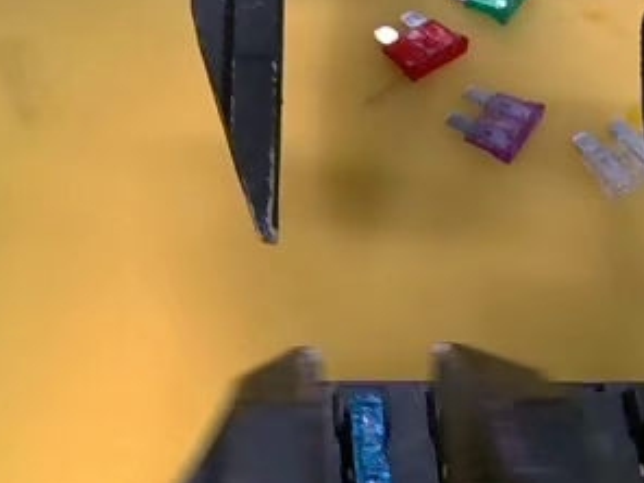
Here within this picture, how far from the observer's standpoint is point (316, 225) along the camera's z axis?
0.615 ft

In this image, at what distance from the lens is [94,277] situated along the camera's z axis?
0.573ft

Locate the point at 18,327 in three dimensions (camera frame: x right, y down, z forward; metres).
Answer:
(-0.061, 0.017, 0.167)

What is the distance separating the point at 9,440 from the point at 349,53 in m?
0.124

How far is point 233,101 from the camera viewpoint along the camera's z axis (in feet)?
0.474

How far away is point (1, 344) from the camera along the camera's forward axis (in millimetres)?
164

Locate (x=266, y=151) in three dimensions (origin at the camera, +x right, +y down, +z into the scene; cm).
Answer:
(-1.0, -1.5, 14.5)

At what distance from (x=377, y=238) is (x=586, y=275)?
0.046 m

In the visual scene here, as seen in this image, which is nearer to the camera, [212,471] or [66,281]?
[212,471]

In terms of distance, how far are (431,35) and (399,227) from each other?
0.191 feet

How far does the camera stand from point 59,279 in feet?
0.570

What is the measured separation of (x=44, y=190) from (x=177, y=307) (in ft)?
0.140

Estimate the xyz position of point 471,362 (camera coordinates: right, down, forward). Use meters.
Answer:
(0.017, 0.014, 0.099)

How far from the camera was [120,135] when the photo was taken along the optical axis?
19.7 centimetres

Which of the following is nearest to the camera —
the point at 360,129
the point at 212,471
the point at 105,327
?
the point at 212,471

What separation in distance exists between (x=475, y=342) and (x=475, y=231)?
0.092ft

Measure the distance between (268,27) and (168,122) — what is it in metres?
0.060

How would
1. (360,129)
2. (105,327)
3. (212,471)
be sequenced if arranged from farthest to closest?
1. (360,129)
2. (105,327)
3. (212,471)

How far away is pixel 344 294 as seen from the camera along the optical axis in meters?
0.178

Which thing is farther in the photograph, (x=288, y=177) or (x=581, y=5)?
(x=581, y=5)

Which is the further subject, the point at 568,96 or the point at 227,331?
the point at 568,96

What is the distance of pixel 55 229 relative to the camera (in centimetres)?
18.1

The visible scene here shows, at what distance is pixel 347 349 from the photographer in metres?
0.171
